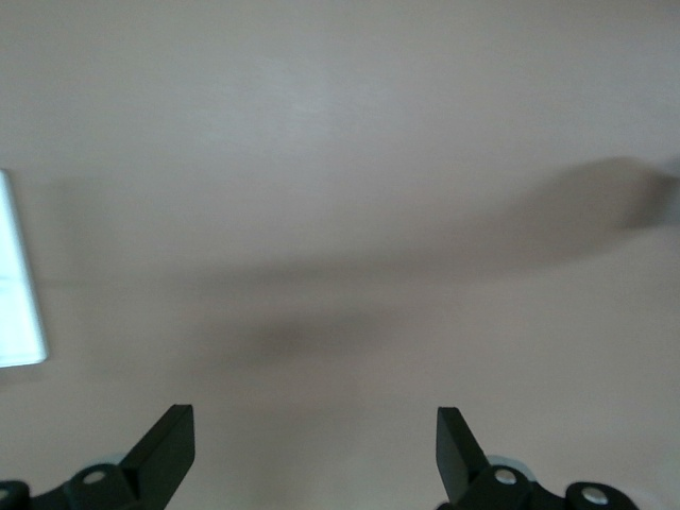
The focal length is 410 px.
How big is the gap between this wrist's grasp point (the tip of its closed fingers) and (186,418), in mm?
49

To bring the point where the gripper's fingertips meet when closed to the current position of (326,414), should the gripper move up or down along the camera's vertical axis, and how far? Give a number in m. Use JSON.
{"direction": "down", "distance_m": 0.155}

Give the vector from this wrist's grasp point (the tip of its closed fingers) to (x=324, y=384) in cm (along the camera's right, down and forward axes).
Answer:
(-1.5, 10.9, 40.0)

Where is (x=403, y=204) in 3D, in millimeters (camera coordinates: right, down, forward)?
(76, -70, 524)

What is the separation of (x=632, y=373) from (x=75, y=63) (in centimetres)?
84.6

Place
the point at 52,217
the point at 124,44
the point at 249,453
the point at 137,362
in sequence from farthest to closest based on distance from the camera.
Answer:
1. the point at 249,453
2. the point at 137,362
3. the point at 52,217
4. the point at 124,44

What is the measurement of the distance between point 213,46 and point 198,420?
47.1cm

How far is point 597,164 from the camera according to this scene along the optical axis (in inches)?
21.24

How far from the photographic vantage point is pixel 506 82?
1.656 feet

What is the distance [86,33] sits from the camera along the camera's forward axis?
44.6cm

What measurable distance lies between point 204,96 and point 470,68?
0.318 metres

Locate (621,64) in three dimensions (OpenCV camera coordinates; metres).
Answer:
(0.350, -0.246, 0.514)

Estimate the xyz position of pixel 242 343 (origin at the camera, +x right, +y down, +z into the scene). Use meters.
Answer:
(-0.132, 0.110, 0.540)

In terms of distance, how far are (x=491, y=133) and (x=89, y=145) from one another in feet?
1.579

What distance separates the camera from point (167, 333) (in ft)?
1.727

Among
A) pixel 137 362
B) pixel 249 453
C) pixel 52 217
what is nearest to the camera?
pixel 52 217

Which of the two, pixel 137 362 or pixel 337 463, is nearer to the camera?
pixel 137 362

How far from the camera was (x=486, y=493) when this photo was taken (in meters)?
0.098

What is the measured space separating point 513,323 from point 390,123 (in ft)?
1.057

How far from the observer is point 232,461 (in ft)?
1.887

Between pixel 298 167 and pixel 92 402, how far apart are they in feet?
1.334

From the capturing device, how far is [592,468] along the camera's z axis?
64.5cm

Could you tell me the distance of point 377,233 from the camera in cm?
52.8

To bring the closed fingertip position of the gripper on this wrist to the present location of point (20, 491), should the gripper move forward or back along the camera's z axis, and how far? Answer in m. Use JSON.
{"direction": "back", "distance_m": 0.067}

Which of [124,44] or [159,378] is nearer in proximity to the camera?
[124,44]

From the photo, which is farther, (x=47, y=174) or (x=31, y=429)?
(x=31, y=429)

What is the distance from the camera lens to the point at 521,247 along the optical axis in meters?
0.553
